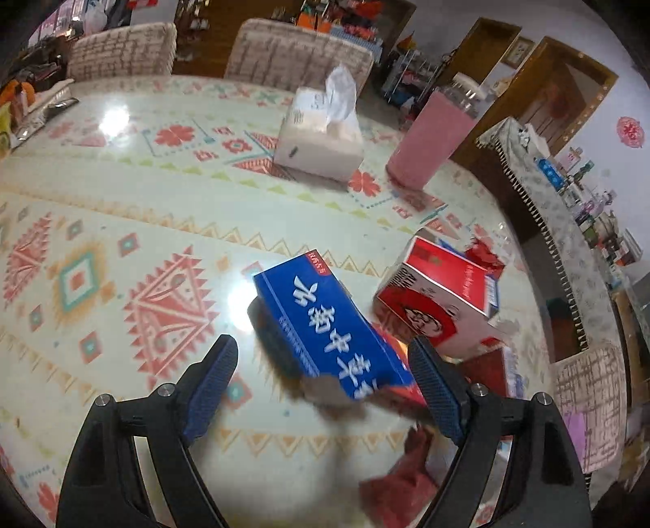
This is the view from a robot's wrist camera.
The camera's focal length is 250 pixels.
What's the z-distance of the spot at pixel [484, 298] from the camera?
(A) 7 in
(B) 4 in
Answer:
A
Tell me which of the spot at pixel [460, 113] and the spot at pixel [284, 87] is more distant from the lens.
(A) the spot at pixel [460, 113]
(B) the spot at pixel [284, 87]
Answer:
B
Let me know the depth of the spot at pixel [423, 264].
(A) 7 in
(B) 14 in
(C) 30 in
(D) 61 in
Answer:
A
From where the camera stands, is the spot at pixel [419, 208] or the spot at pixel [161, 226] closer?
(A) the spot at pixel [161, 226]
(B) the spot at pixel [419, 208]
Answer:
A
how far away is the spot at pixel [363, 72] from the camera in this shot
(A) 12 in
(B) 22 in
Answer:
B
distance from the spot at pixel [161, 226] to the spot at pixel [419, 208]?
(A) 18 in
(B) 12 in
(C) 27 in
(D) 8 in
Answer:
B
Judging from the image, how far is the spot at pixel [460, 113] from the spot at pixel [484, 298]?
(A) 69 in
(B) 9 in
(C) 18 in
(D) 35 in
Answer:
B
